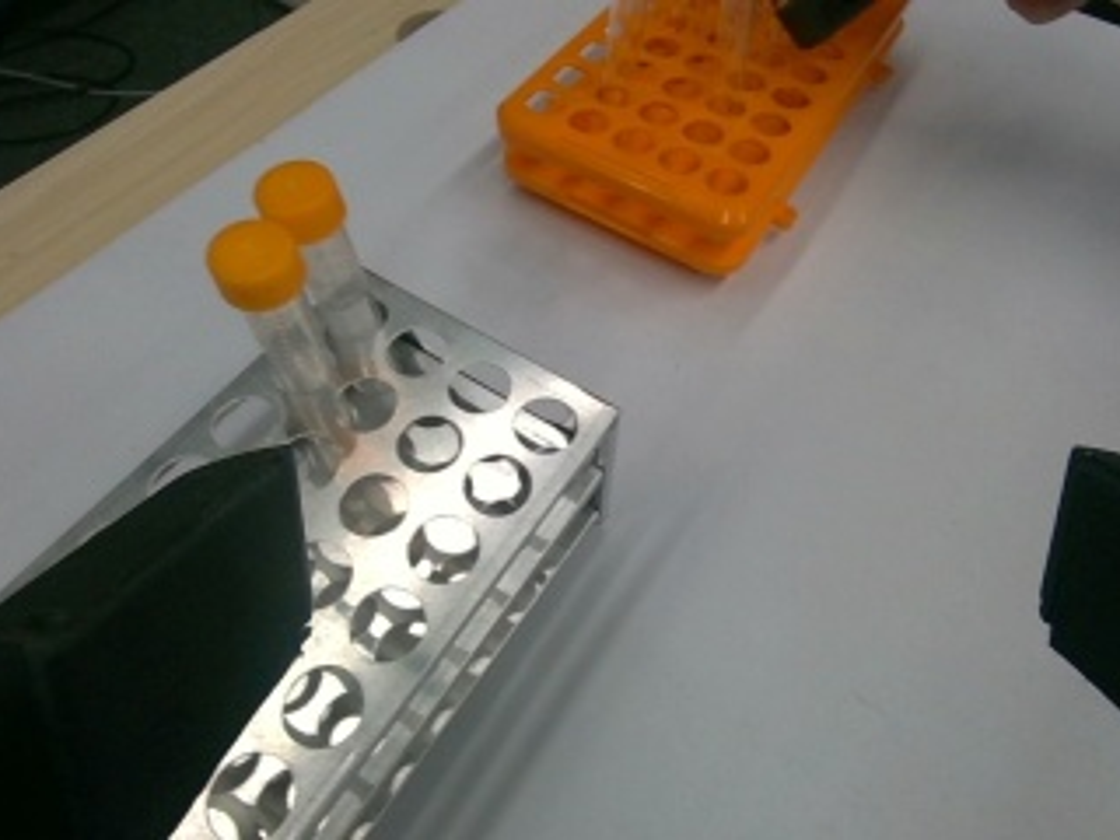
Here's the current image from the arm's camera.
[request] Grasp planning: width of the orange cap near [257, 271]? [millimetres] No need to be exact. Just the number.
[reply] 19
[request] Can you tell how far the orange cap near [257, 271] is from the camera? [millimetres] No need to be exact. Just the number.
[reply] 179
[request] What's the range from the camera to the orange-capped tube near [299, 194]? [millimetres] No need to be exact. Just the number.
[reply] 190
